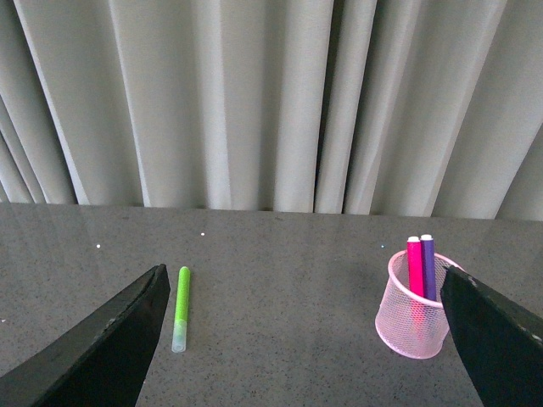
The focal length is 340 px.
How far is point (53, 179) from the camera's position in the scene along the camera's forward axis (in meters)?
0.620

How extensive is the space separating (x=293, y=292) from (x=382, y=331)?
0.127m

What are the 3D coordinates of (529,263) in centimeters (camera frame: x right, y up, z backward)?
(43.7, -9.3, -56.7)

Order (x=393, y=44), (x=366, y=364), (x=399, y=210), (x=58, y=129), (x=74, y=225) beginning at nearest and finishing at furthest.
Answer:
1. (x=366, y=364)
2. (x=393, y=44)
3. (x=58, y=129)
4. (x=74, y=225)
5. (x=399, y=210)

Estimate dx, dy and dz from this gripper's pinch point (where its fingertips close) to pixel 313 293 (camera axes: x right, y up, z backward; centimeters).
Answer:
(5.0, -9.9, -37.7)

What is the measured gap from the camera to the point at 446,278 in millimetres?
99

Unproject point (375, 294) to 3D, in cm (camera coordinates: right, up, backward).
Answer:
(14.9, -12.4, -48.4)

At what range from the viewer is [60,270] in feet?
1.624

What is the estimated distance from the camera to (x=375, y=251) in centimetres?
57.4

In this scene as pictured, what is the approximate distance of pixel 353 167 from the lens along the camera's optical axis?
0.631 metres

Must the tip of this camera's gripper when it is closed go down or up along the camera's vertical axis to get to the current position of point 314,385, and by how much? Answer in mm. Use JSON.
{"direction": "down", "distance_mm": 169}

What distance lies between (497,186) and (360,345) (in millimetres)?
451

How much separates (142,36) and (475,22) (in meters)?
0.487

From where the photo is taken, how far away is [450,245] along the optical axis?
0.599 m

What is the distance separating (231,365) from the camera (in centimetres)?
37.7

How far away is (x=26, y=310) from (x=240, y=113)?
1.352 ft

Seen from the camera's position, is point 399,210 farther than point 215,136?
Yes

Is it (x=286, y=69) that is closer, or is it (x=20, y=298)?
(x=20, y=298)

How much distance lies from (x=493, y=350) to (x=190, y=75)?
57.6 cm

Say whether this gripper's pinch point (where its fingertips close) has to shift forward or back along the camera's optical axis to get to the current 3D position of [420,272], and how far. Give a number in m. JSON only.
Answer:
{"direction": "forward", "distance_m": 0.264}

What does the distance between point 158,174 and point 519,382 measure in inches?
24.29

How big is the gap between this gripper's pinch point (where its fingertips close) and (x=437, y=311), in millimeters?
309

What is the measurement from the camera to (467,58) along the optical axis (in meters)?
0.511

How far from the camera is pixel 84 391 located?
6.3 cm

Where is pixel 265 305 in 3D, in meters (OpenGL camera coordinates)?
(-0.008, -0.131, -0.455)

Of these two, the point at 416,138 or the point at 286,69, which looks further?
the point at 416,138

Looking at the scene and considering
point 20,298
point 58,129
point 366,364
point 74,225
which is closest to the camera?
point 366,364
